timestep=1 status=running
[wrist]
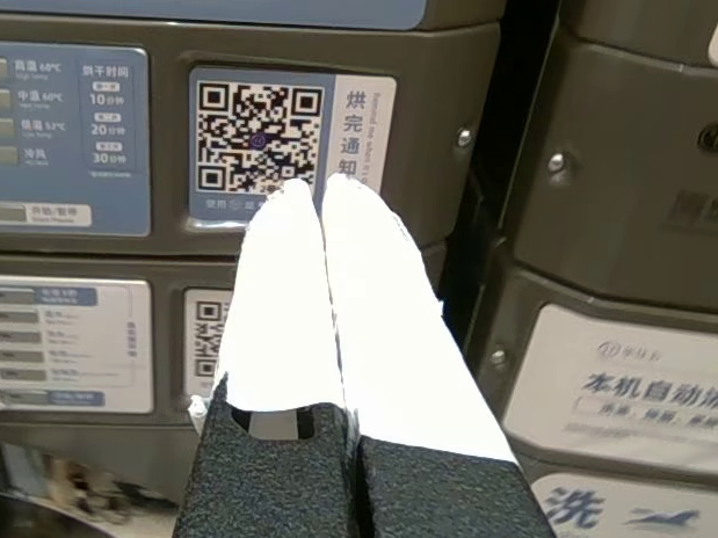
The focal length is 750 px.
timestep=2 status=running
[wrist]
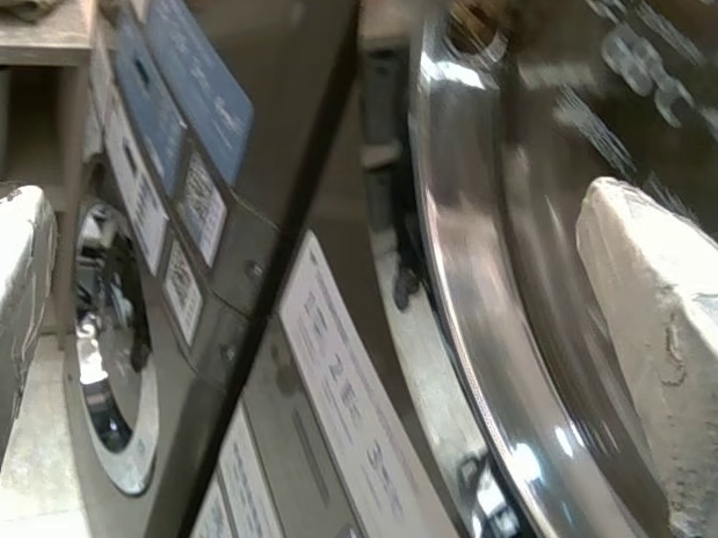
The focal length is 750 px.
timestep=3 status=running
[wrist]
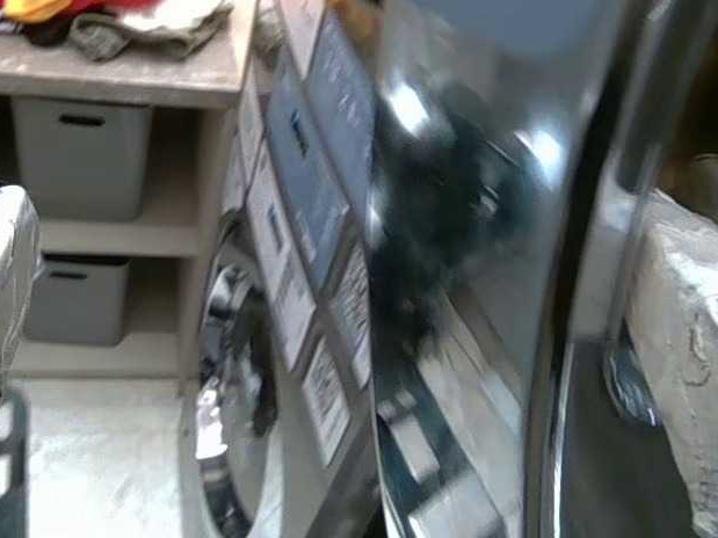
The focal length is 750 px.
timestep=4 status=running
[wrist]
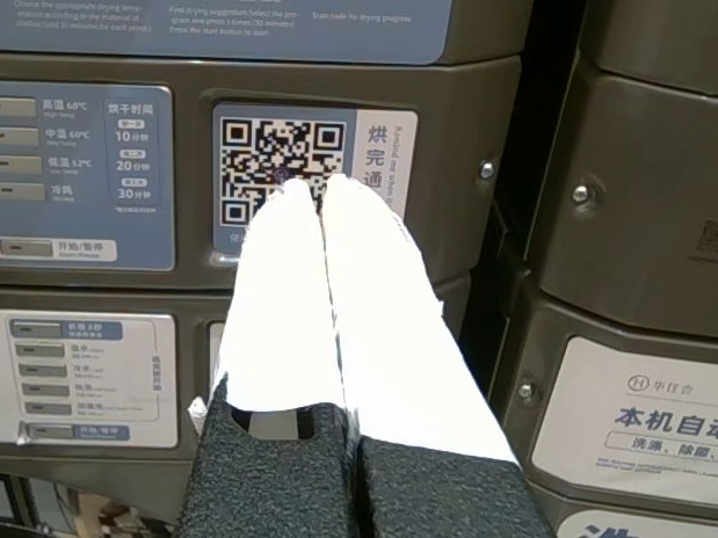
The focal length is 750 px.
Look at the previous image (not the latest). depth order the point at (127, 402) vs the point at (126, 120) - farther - The point at (127, 402)
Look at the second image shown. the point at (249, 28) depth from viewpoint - 23.2 in
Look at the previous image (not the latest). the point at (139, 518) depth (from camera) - 60.5 in
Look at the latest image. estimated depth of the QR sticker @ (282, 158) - 14.6 in
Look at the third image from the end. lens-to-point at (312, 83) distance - 22.6 in
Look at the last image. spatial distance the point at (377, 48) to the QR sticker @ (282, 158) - 2.8 in
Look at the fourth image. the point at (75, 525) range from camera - 20.5 in
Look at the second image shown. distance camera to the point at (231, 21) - 24.1 in
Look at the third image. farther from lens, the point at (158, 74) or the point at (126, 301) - The point at (126, 301)
